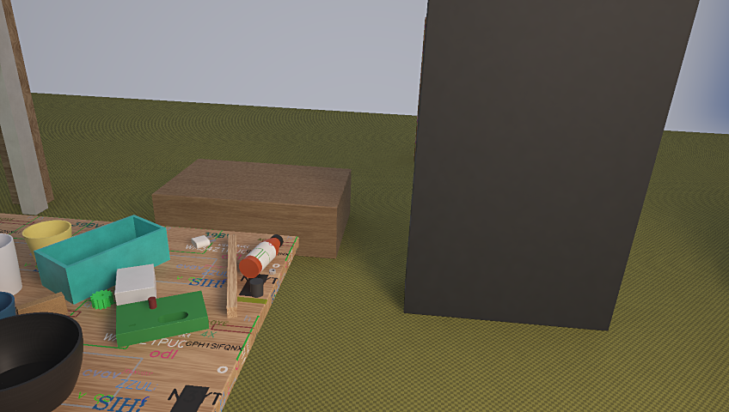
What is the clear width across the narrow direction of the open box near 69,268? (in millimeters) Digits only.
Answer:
96
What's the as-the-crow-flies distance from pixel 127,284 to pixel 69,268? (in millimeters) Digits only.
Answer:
104
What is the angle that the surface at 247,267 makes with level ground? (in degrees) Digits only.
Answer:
90
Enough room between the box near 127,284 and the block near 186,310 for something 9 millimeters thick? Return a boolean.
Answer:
true
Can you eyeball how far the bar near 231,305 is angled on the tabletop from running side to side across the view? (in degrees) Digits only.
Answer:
77
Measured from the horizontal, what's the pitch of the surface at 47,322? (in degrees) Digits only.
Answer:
84
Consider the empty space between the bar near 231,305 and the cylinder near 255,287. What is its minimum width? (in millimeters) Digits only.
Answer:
25
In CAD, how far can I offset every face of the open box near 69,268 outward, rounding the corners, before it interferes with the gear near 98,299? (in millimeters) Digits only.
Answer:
22
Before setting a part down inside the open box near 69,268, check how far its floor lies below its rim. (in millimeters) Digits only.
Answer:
70
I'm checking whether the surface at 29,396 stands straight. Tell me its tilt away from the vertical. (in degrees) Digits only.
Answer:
9
